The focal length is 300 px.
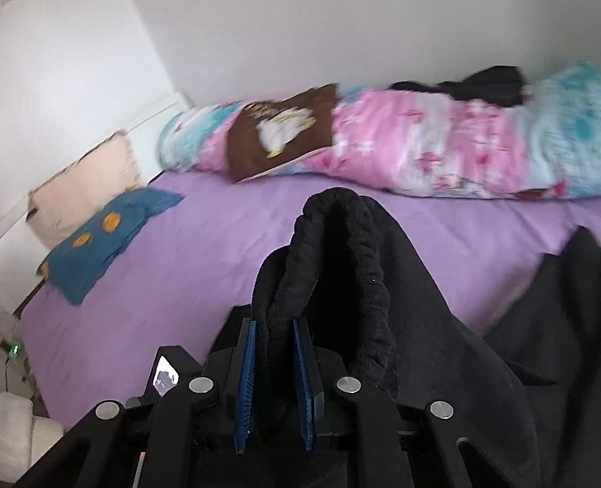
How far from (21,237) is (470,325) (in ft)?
5.589

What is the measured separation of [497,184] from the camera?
58.4 centimetres

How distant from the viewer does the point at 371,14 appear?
83.4 centimetres

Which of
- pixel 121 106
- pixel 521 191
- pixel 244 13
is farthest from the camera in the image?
pixel 121 106

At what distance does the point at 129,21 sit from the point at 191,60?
471 millimetres

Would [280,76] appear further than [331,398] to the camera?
Yes

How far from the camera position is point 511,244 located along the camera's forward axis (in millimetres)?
504

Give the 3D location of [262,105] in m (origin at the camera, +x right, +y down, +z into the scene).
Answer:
(-0.137, -0.532, 1.071)

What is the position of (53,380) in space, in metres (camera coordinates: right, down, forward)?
(-0.611, 0.342, 0.511)

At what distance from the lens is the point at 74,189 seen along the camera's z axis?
1.084m

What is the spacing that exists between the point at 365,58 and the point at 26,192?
5.190 ft

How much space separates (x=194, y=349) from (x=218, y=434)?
523mm

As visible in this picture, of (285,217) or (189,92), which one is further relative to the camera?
(189,92)

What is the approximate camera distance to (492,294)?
0.442m

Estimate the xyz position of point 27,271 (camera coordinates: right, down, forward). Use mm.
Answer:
(-1330, 122, 1031)

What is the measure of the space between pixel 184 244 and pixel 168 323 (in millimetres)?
309

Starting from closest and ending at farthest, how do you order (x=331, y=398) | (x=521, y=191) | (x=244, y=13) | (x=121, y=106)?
1. (x=331, y=398)
2. (x=521, y=191)
3. (x=244, y=13)
4. (x=121, y=106)

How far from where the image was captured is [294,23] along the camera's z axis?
1.002 metres

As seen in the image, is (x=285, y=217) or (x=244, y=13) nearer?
(x=285, y=217)

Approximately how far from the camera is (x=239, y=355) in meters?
0.089

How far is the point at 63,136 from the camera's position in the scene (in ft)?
3.484

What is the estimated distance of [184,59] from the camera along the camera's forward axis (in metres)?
1.375

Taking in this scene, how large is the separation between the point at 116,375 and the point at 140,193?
86.6 centimetres
